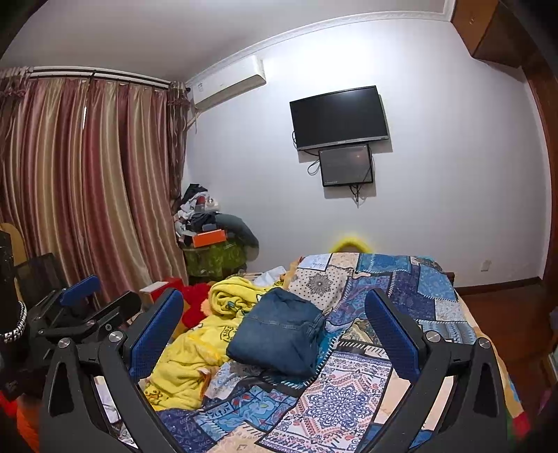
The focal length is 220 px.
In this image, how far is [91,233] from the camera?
4.135ft

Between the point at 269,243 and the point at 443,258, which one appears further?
the point at 269,243

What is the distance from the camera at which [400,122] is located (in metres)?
1.254

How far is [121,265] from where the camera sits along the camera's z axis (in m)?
1.419

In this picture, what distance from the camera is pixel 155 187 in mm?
1782

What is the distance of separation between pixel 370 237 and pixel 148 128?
2269mm

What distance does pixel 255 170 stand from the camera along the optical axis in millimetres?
1906

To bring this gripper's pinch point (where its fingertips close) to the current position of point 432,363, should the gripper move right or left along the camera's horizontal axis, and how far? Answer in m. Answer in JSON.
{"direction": "right", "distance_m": 0.071}

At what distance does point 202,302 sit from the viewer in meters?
0.752

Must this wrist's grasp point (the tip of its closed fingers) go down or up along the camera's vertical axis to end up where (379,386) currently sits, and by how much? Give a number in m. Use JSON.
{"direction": "down", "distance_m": 0.254}

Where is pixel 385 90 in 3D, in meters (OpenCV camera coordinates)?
(0.877, -1.091, 1.240)

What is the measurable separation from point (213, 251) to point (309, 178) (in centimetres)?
98.3

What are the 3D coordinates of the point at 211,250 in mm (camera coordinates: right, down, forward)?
(-491, 155, 1709)

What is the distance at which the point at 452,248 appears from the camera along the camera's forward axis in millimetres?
1238

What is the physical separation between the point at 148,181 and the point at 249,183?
0.962 meters

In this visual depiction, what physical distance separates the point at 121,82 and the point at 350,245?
2648 millimetres

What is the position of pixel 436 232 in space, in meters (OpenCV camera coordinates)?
(1.245, 0.013, 1.293)

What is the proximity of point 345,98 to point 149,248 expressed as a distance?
204.6cm

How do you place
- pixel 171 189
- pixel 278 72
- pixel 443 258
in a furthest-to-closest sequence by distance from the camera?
pixel 171 189, pixel 278 72, pixel 443 258

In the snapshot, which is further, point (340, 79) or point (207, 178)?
point (207, 178)

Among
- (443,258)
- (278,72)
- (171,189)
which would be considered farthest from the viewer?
(171,189)

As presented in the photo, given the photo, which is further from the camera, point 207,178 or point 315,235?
point 207,178

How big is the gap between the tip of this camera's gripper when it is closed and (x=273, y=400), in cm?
35.5

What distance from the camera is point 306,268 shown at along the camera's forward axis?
86.4cm

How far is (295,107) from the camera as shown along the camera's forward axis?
1.548 meters

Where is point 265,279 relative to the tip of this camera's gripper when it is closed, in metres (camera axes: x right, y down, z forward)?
(-0.037, 0.241, 1.092)

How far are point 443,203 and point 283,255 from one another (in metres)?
1.445
